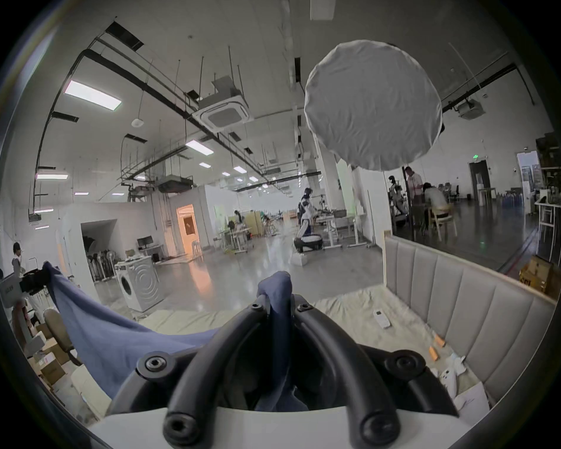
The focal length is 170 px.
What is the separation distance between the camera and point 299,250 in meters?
4.107

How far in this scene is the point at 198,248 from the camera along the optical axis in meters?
6.543

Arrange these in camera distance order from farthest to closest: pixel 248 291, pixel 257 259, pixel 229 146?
pixel 229 146 → pixel 257 259 → pixel 248 291

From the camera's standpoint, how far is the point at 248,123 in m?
6.259

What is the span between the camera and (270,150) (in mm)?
8144

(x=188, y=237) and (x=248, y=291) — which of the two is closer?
(x=248, y=291)

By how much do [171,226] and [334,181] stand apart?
7481mm

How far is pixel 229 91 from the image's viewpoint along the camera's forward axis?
2397 millimetres

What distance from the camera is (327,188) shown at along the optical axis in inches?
226.26

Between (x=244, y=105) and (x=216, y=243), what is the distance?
18.782ft

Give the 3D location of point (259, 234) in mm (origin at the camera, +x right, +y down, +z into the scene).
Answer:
(-965, 479, 7600)

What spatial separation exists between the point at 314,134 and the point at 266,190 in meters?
6.973

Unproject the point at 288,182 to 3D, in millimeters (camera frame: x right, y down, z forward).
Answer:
(371, -1985, 7793)

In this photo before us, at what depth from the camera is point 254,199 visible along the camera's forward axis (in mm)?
7782

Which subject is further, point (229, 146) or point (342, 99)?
point (229, 146)

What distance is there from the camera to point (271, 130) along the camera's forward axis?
693.5 cm

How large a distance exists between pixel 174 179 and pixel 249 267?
5.145m

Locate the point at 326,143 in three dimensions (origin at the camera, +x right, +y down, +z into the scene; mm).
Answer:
(315, -553, 1032)

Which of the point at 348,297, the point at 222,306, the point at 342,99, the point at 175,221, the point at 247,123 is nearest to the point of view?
the point at 342,99

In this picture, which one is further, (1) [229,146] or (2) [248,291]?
(1) [229,146]

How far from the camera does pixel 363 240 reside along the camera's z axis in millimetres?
3808

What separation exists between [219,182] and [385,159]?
26.428 feet

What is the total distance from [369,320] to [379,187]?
2.369 metres
